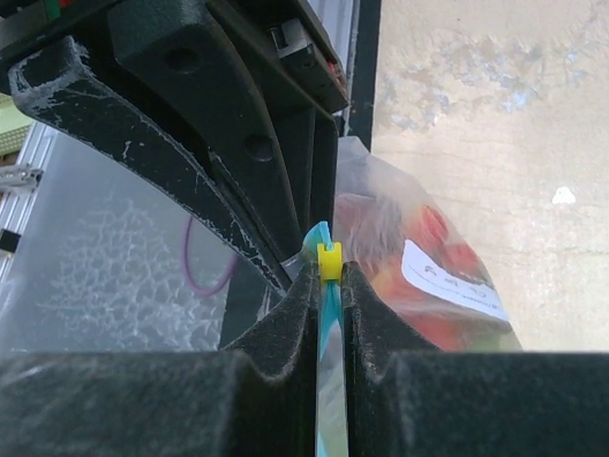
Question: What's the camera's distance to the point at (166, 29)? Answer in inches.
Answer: 3.6 in

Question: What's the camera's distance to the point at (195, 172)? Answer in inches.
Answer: 5.2 in

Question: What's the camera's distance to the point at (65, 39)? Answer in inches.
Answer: 3.9 in

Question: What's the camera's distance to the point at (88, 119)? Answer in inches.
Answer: 4.4 in

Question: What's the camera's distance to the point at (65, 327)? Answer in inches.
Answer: 22.8 in

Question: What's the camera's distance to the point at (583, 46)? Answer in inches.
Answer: 16.0 in

